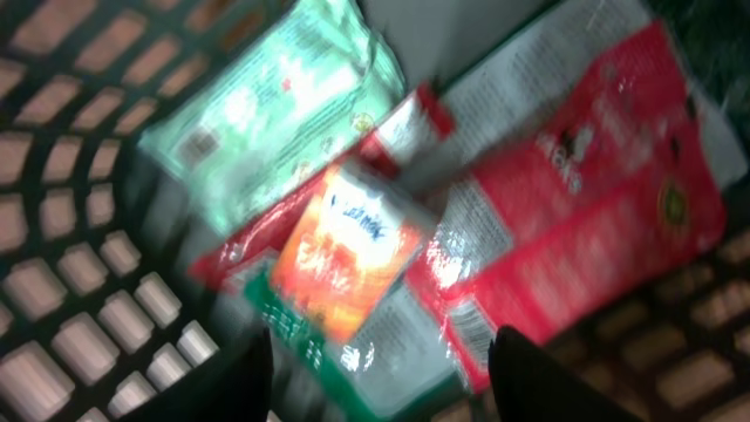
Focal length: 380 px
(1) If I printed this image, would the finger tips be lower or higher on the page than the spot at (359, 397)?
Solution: higher
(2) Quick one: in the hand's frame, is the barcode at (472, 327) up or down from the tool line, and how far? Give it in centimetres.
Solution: down by 6.0 centimetres
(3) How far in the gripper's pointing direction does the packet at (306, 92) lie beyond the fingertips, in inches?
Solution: roughly 4.8 inches
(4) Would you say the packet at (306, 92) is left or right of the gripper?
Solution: left
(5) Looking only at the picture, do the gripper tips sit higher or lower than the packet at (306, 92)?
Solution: lower
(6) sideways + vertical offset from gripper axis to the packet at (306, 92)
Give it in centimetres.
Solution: left by 3.4 centimetres; up by 4.3 centimetres
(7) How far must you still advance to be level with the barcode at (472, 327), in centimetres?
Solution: roughly 7.0 centimetres
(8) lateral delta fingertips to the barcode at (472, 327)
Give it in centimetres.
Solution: right by 4.7 centimetres
